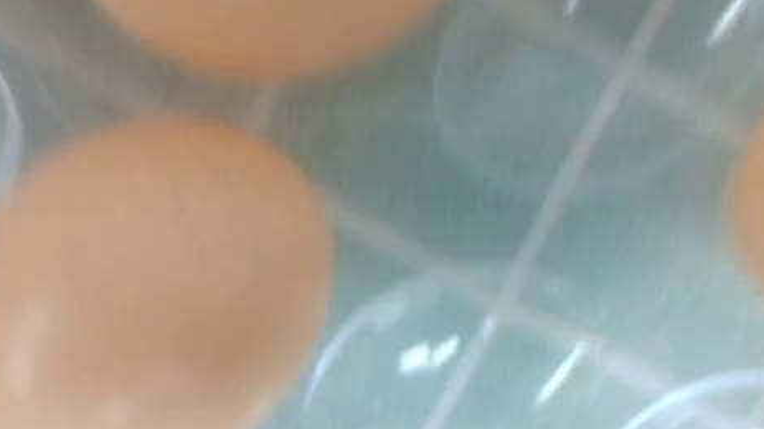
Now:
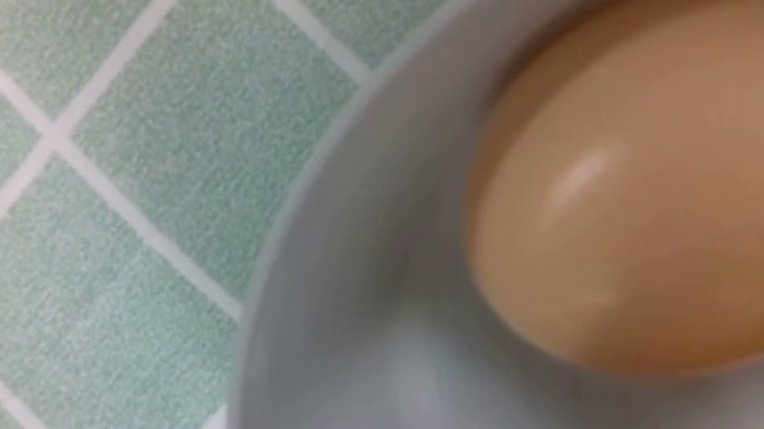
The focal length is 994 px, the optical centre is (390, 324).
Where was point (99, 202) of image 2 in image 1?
out of view
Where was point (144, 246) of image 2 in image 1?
out of view
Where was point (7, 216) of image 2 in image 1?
out of view
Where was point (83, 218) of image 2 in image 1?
out of view
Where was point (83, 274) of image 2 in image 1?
out of view
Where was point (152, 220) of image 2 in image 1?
out of view
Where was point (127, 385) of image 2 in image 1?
out of view
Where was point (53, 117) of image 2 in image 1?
out of view
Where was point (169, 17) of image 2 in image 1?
out of view
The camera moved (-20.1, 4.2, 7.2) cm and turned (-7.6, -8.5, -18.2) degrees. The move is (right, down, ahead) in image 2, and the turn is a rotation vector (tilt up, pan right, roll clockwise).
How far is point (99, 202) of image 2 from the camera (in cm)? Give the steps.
Same point in image 1: out of view, so can't triangulate
Estimated depth ≈ 16.0 cm
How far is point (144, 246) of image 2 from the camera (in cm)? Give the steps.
Same point in image 1: out of view, so can't triangulate
Estimated depth ≈ 16.1 cm
